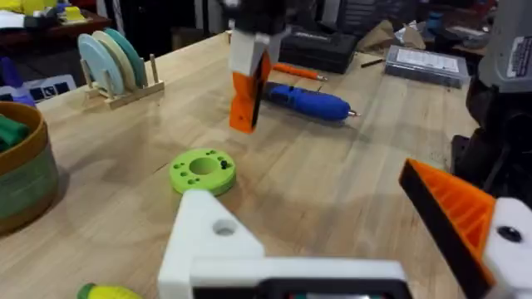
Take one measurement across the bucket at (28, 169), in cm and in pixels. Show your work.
Physical size ≈ 13.7 cm
Edges: (29, 106), (29, 222)
Size in the image = 222 − 106 = 116 px
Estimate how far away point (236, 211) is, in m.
0.377
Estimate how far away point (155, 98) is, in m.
0.606
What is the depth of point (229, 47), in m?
0.894
